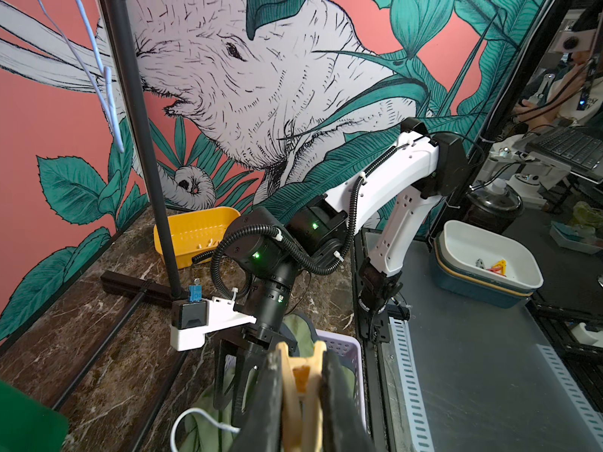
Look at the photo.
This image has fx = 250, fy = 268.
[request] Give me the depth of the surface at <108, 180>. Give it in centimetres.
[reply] 71.3 centimetres
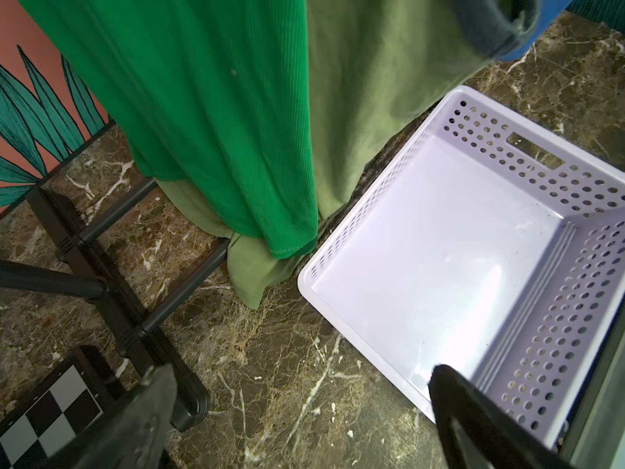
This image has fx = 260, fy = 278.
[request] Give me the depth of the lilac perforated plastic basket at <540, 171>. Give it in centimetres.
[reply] 36.9 centimetres
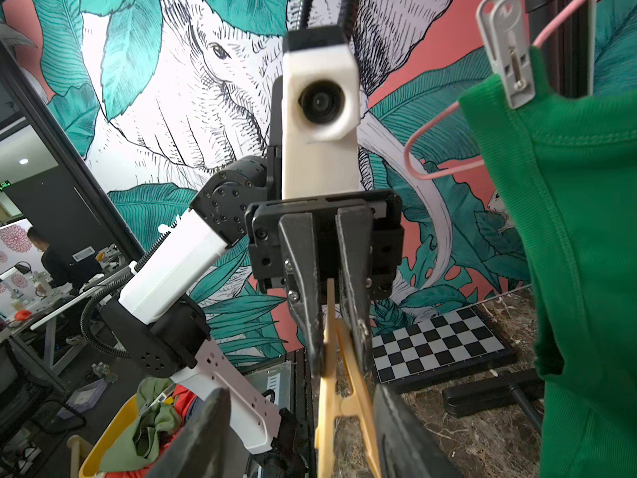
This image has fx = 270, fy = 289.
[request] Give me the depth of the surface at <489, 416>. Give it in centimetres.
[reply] 49.6 centimetres
